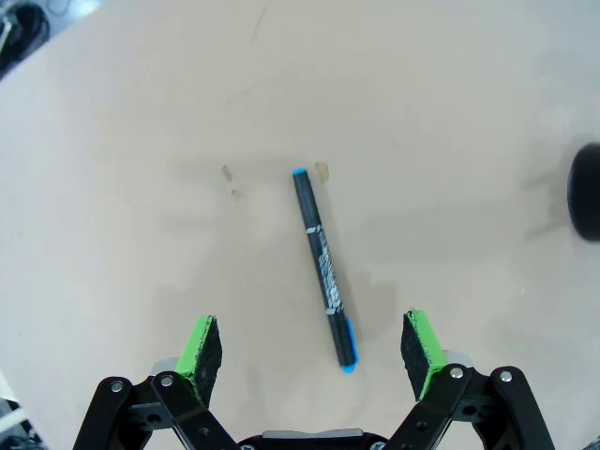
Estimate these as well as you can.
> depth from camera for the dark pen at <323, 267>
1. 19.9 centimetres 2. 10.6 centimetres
1. 19.9 centimetres
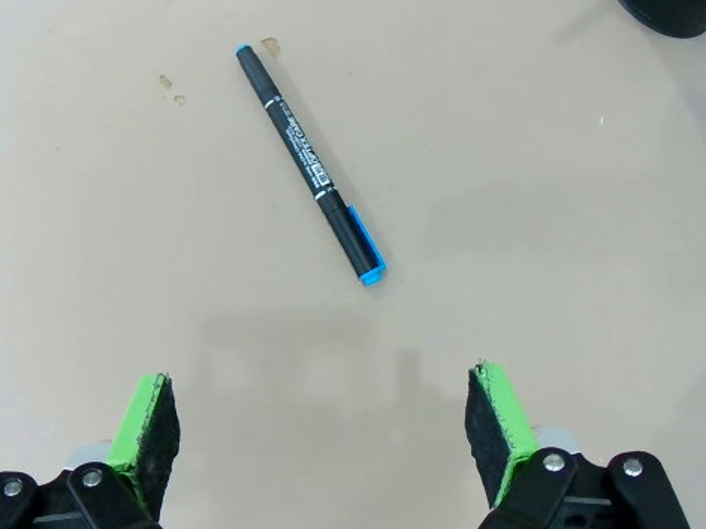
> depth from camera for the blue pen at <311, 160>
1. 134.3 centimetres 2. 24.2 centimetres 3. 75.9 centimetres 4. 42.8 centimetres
2. 24.2 centimetres
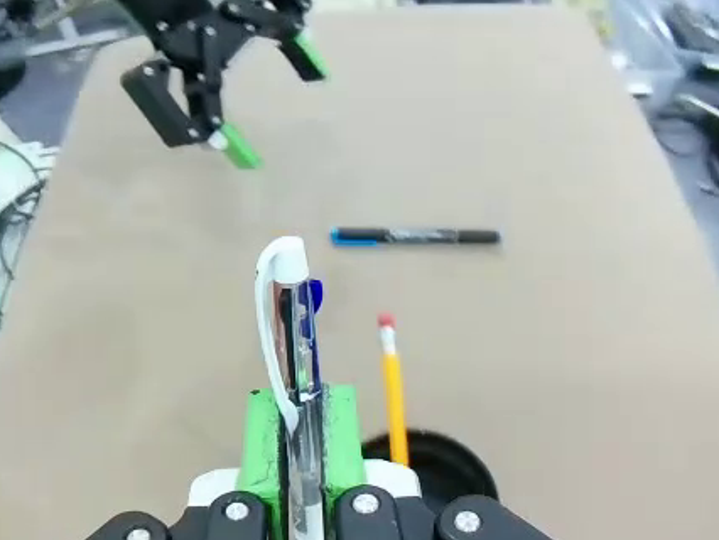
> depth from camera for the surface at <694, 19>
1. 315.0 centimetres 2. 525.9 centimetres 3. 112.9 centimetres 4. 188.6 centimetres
4. 188.6 centimetres
